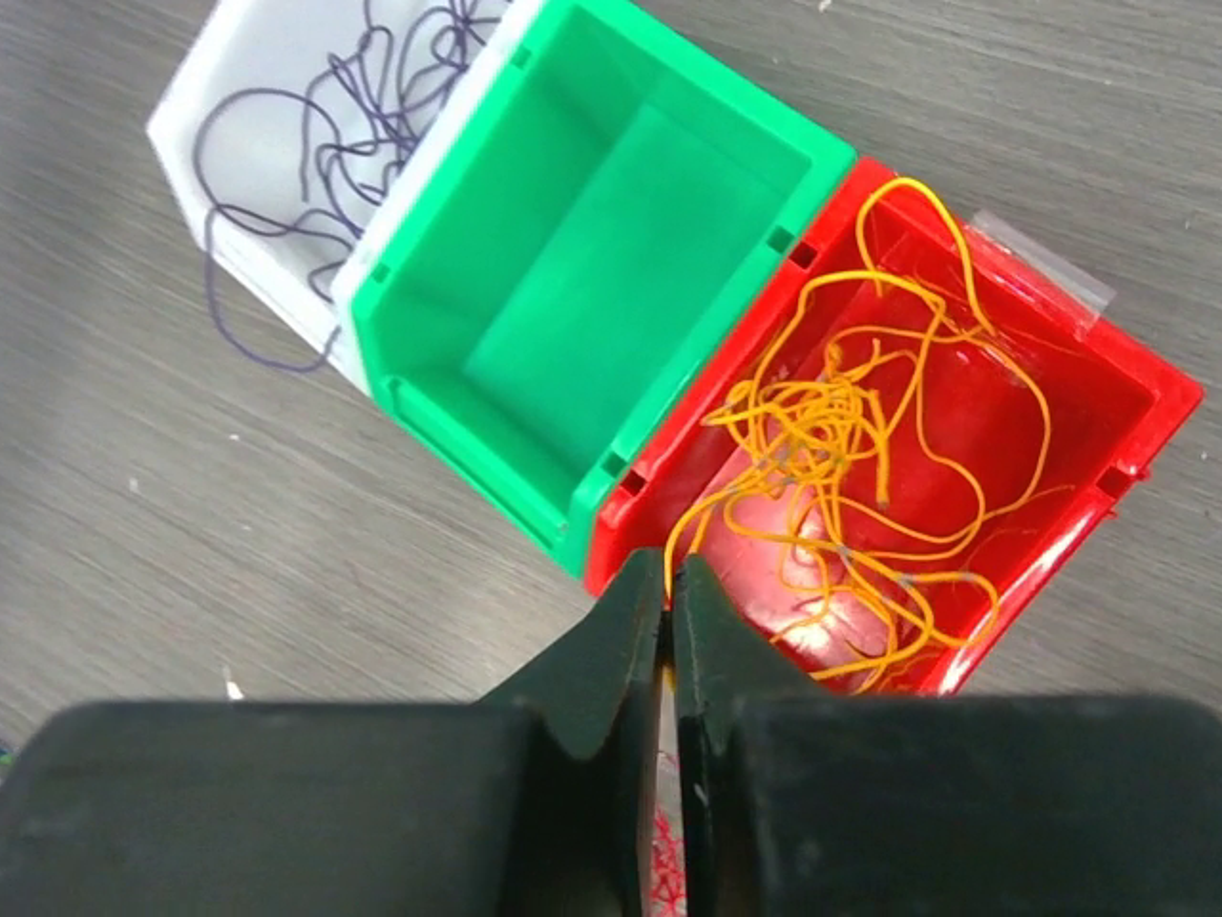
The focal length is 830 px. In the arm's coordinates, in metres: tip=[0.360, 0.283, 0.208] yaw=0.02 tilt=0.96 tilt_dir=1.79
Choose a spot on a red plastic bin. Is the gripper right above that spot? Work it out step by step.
Red plastic bin: at (1121, 396)
Spot straight below the gripper: (796, 543)
Error right in the image: about 0.104 m
Error up in the image: about 0.045 m
Image right, in the arm's axes = (cos(yaw), sin(yaw)) = (cos(0.02), sin(0.02)) = (1.000, 0.020)
Image up, in the arm's axes = (-sin(yaw), cos(yaw)) = (-0.020, 1.000)
Move = error right * image right + error up * image up = 0.104 * (1.000, 0.020) + 0.045 * (-0.020, 1.000) = (0.103, 0.047) m
Goal = tip + move = (0.360, 0.283) + (0.103, 0.047) = (0.463, 0.330) m
Distance to move = sqrt(0.103^2 + 0.047^2) = 0.113 m
Lined up (within 0.02 m)? 0.113 >= 0.02, so no
